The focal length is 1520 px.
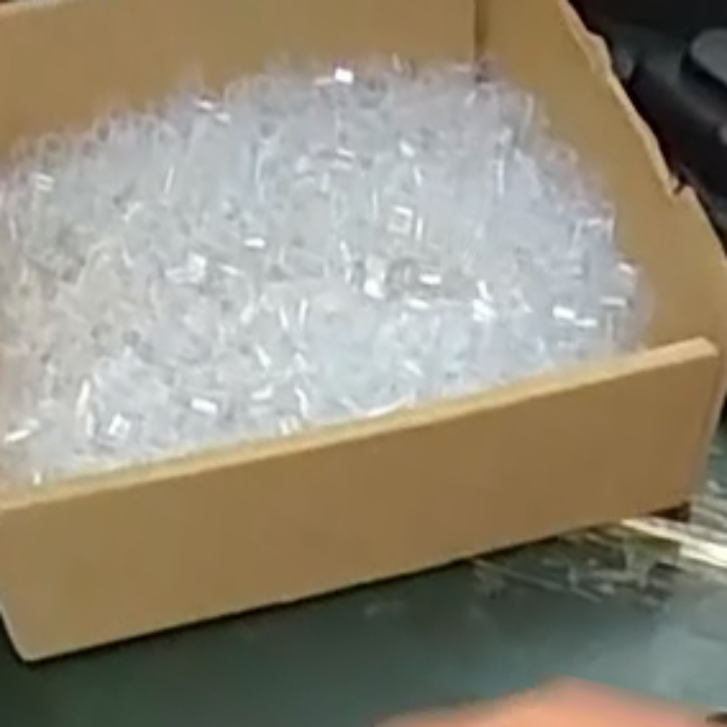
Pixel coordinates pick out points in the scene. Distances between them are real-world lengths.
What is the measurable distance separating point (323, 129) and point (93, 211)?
3.13 inches

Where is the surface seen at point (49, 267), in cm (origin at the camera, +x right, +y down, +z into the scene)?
(-9.9, -3.0, 47.8)

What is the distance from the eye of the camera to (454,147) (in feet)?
1.631

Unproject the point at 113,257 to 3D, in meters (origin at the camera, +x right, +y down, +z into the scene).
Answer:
(-0.077, -0.033, 0.470)

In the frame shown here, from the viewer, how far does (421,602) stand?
16.42 inches

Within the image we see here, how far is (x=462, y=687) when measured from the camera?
0.410 metres

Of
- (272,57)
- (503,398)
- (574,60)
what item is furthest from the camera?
(272,57)

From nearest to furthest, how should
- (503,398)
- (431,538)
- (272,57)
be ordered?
(503,398)
(431,538)
(272,57)

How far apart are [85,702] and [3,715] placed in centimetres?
2.3

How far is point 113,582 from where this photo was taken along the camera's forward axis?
38.4 centimetres

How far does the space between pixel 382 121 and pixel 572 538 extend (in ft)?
0.524

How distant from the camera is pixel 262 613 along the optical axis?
41.1 centimetres

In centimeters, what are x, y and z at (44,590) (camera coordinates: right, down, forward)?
(-8.0, 5.7, 37.7)

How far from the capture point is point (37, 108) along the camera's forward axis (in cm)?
50.1

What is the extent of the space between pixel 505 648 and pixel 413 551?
37mm

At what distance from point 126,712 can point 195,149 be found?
185 mm

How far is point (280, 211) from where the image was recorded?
1.582 ft

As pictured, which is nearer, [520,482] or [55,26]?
[520,482]

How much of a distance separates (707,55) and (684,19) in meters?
0.035

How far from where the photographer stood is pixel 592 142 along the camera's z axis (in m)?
0.458

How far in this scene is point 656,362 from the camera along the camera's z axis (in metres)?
0.378

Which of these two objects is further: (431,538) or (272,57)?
(272,57)
